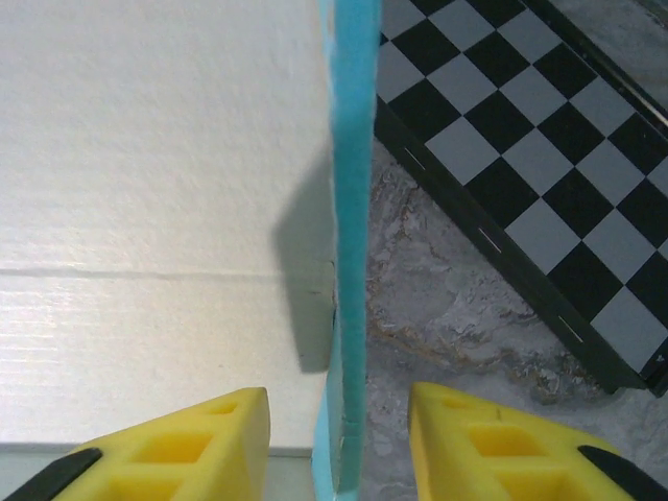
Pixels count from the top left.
Which is the far one, the spot at pixel [199, 415] or the checkerboard @ [522, 137]?
the checkerboard @ [522, 137]
State how much farther from the camera the spot at pixel [394, 195] is than the spot at pixel [201, 447]. Answer in centimeters. Say it as you would aloud.
twenty-four centimetres
Please report the distance between the lens and the spot at pixel [448, 49]. Answer in centimeters. Say it as you would aloud.
thirty-one centimetres
What distance separates the spot at pixel [503, 186] from the camera (centimeters)? Say it as you would aloud.
twenty-eight centimetres
I want to know how far the spot at pixel [490, 154] is from the spot at pixel [448, 49]. Answer in centimeters. Say it as you would aloud.
nine centimetres
Based on this photo, what's the distance between the spot at pixel [201, 447] and the checkerboard @ [522, 137] (centimeters)? Say it as you would aloud.
thirty centimetres
